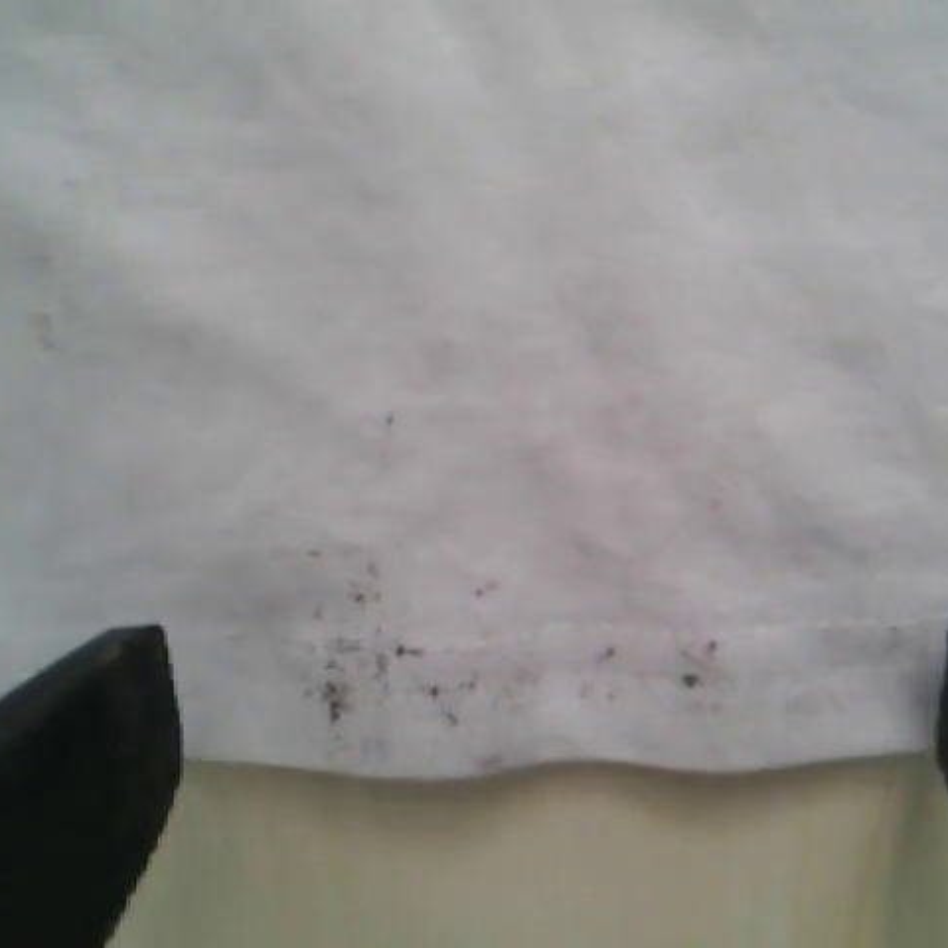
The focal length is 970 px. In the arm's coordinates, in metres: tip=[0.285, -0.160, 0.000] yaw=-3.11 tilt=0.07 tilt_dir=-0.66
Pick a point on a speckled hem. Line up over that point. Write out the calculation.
Speckled hem: at (510, 692)
Spot straight below the gripper: (563, 630)
Offset right in the picture ~ -0.007 m
Offset up in the picture ~ -0.009 m
Picture right, in the arm's axes = (cos(yaw), sin(yaw)) = (cos(-3.11), sin(-3.11)) = (-1.000, -0.032)
Picture up, in the arm's axes = (-sin(yaw), cos(yaw)) = (0.032, -1.000)
Move = offset right * picture right + offset up * picture up = -0.007 * (-1.000, -0.032) + (-0.009) * (0.032, -1.000) = (0.007, 0.009) m
New position = tip + move = (0.285, -0.160) + (0.007, 0.009) = (0.292, -0.151) m
Length of the move = sqrt(0.007**2 + 0.009**2) = 0.011 m
Lined up before moving (within 0.02 m)? 0.011 < 0.02, so yes
